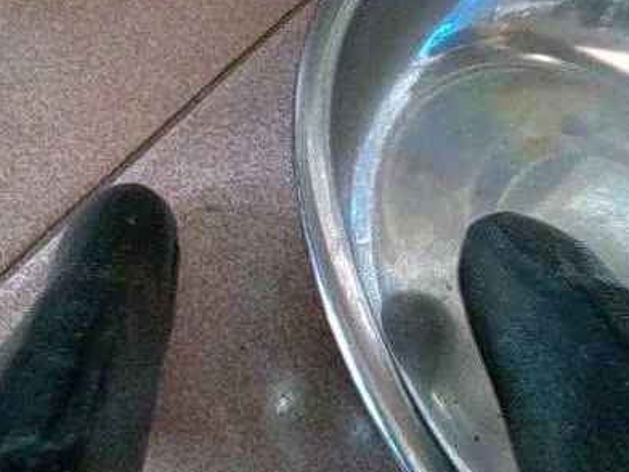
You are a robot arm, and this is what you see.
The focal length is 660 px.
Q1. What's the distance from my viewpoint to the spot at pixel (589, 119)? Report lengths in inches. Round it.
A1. About 7 in.

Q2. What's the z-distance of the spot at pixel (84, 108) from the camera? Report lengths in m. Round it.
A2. Looks like 0.13 m.

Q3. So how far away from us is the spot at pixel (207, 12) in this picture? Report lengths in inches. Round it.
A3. Around 6 in.

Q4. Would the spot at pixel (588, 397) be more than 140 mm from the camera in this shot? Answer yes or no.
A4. No.

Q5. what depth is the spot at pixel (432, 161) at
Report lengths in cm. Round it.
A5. Its depth is about 14 cm.

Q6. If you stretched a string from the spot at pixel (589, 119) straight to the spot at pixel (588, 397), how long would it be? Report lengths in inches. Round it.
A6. They're about 5 in apart.

